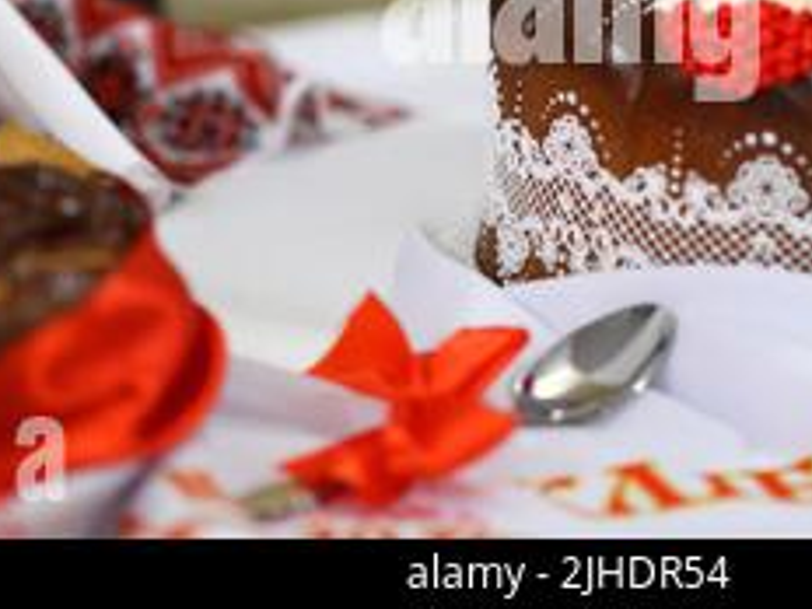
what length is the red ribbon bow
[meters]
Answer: approximately 0.10 metres
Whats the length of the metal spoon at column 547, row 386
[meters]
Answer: approximately 0.17 metres
